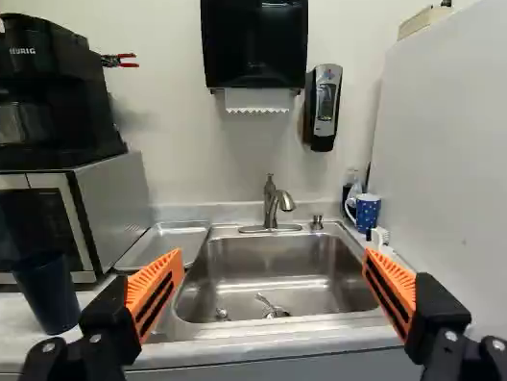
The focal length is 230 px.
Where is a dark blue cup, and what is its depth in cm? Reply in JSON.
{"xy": [48, 294], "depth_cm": 44.7}
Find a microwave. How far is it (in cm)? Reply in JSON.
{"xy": [112, 210], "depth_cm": 66.5}
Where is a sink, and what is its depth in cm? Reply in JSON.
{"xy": [268, 274], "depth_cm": 92.6}
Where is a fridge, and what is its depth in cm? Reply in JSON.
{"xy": [464, 155], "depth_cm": 50.7}
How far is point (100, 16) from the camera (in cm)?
74.3
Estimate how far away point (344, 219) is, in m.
1.02
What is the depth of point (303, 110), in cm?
90.1
